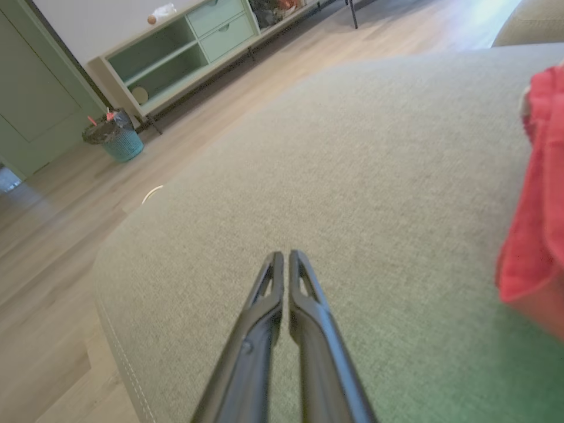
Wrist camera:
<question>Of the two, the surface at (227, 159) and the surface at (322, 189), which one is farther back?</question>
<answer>the surface at (227, 159)</answer>
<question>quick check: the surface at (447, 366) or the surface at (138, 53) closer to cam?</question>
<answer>the surface at (447, 366)</answer>
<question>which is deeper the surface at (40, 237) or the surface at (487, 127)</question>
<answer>the surface at (40, 237)</answer>
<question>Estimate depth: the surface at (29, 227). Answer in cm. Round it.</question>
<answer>approximately 178 centimeters</answer>
